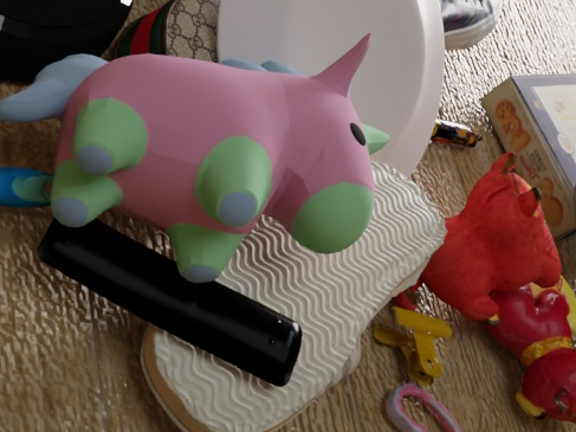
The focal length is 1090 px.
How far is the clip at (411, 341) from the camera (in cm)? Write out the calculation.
Edges: (376, 325), (431, 384)
Actual size ≈ 5.4 cm
Apparent size = √((431 - 376)² + (384 - 325)²) = 81 px
Distance = focal length · actual size / apparent size = 1090 · 5.4 / 81 = 72.7 cm
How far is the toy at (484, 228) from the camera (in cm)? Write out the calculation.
Edges: (539, 191), (444, 303)
Actual size ≈ 10.3 cm
Apparent size = √((539 - 444)² + (303 - 191)²) = 147 px
Distance = focal length · actual size / apparent size = 1090 · 10.3 / 147 = 76.4 cm
